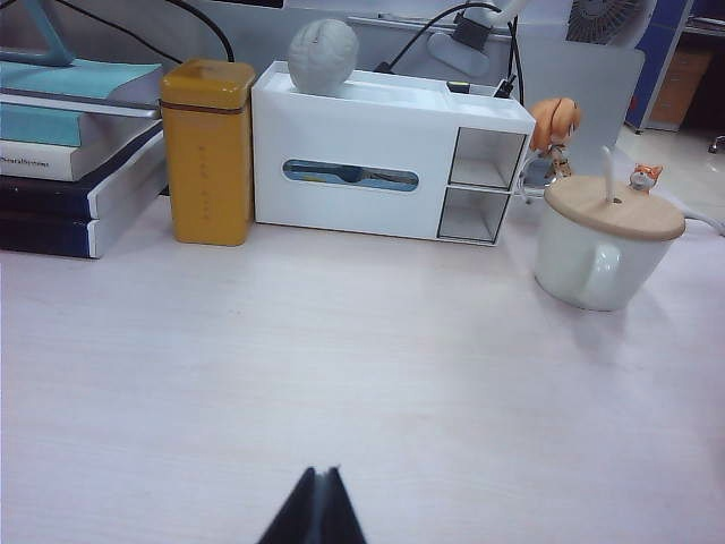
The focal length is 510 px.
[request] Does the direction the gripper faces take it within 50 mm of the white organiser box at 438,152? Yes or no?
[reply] No.
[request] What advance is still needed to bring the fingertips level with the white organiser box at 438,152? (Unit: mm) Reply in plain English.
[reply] I'd say 369 mm.
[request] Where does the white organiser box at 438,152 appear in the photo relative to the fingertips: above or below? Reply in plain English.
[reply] The white organiser box at 438,152 appears above the fingertips in the photo.
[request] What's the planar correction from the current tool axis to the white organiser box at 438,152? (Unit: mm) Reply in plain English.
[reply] The gripper should go 61 mm right and 63 mm down.
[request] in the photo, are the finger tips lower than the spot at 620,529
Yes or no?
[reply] No.
